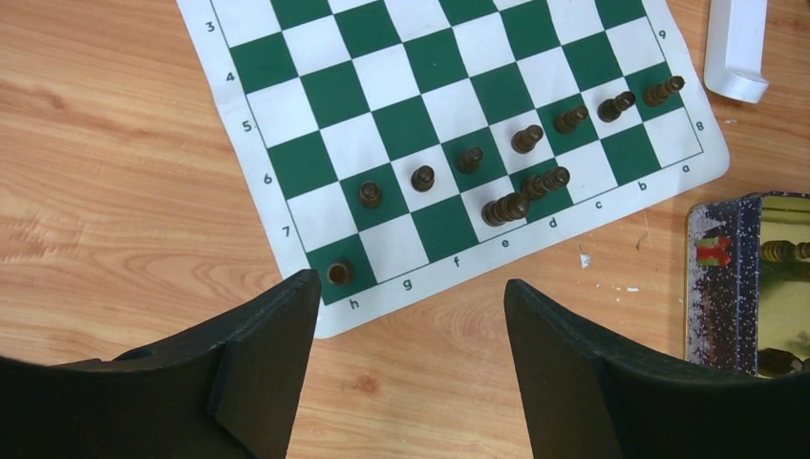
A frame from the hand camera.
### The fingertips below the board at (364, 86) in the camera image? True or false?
True.

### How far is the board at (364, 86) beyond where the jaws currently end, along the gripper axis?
6.9in.

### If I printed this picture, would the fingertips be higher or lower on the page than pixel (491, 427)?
Higher.

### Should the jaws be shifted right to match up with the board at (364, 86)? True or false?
False.

